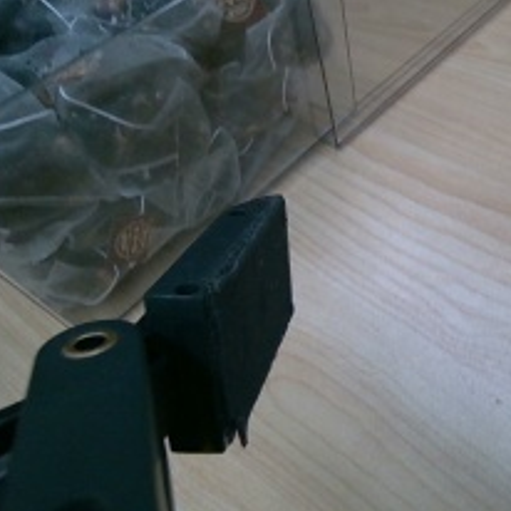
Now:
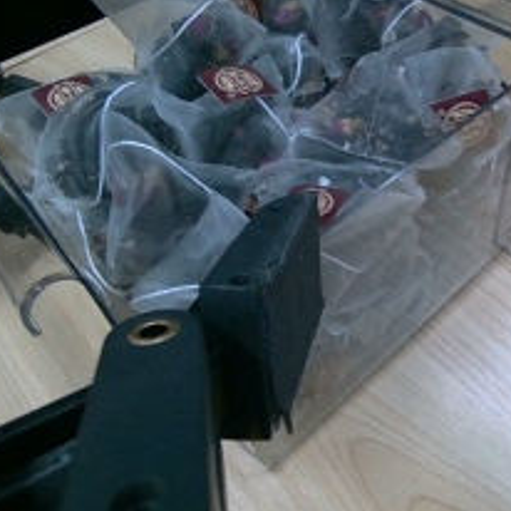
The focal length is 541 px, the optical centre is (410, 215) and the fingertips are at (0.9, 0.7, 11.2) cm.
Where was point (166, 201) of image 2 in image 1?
out of view
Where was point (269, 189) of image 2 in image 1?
[50, 72]
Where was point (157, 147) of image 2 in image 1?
out of view
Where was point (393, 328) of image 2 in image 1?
[205, 206]
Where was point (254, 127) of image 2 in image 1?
[32, 18]
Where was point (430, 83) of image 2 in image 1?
out of view
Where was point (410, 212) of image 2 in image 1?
[181, 76]
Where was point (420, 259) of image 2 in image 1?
[219, 138]
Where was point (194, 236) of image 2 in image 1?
out of view
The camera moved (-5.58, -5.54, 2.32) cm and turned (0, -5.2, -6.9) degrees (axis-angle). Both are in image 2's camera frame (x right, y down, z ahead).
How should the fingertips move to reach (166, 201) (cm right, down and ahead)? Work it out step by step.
In image 1: out of view, so can't triangulate
Depth by eye: about 15.7 cm
Right of the camera = (x - centre x) * depth / focal length = (166 - 410) * 15.7 / 541 = -7.1 cm
Down from the camera = (y - centre y) * depth / focal length = (201 - 215) * 15.7 / 541 = -0.4 cm
Offset = (right, down, depth) - fingertips = (-7.1, -0.4, 15.7) - (0.9, 0.7, 11.2) = (-8.0, -1.1, 4.5) cm
Between the fingers? no
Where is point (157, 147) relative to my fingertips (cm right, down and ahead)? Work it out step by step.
In image 1: out of view, so can't triangulate
Depth by eye: about 16.8 cm
Right of the camera = (x - centre x) * depth / focal length = (157 - 410) * 16.8 / 541 = -7.9 cm
Down from the camera = (y - centre y) * depth / focal length = (147 - 215) * 16.8 / 541 = -2.1 cm
Offset = (right, down, depth) - fingertips = (-7.9, -2.1, 16.8) - (0.9, 0.7, 11.2) = (-8.8, -2.8, 5.6) cm
Between the fingers? no
